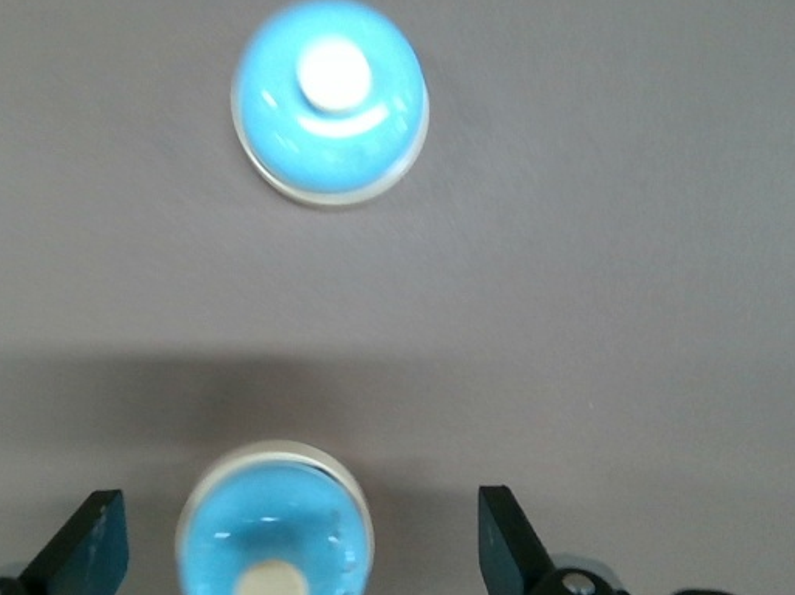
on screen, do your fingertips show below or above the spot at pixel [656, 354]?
In the shot, the fingertips are below the spot at pixel [656, 354].
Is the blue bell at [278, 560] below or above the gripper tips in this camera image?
The blue bell at [278, 560] appears below the gripper tips in the camera image.
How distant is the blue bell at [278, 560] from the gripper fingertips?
Close to 2.2 centimeters.
